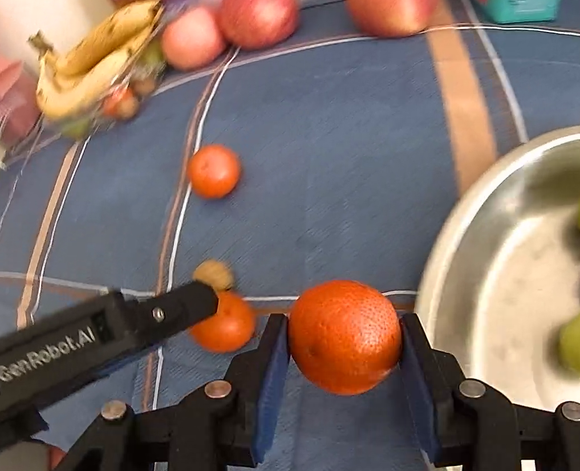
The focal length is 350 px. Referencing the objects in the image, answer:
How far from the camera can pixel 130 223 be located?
26.7 cm

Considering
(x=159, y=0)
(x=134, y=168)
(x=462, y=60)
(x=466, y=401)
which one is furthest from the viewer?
(x=159, y=0)

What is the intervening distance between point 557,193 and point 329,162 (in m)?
0.136

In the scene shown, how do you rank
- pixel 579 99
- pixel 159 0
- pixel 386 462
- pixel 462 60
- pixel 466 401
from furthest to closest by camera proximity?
pixel 159 0
pixel 462 60
pixel 579 99
pixel 386 462
pixel 466 401

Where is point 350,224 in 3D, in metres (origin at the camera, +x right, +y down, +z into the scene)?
(0.033, -0.006, 0.191)

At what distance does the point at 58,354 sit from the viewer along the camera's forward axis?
7.8 cm

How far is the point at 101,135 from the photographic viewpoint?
353mm

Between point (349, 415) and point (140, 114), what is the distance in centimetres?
33.7

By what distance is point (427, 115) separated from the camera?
0.641 ft

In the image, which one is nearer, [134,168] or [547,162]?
[547,162]

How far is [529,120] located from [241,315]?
0.199 metres

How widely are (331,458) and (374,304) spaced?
95 mm

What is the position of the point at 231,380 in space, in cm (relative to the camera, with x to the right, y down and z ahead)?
(-1.6, 3.8, 8.6)

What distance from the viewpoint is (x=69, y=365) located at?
0.260 feet

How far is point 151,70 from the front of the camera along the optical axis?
32.4 centimetres

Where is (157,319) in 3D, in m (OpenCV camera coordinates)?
(-0.052, 0.032, 0.126)

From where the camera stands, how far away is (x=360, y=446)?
0.143m

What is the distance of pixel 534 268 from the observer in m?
0.143

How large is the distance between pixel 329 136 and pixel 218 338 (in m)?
0.140

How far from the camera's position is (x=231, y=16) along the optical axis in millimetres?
274

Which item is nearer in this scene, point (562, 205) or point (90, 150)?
point (562, 205)

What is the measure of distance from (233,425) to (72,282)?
272 millimetres

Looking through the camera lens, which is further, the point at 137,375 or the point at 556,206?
the point at 137,375
